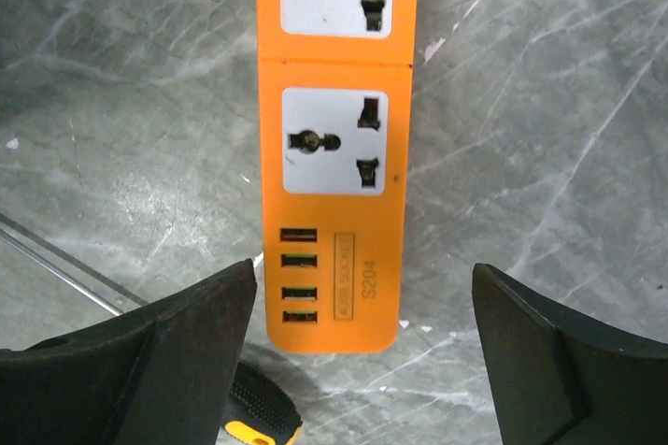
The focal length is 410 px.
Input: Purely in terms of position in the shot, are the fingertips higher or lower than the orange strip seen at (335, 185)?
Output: Lower.
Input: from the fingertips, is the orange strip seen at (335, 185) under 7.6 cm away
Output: Yes.
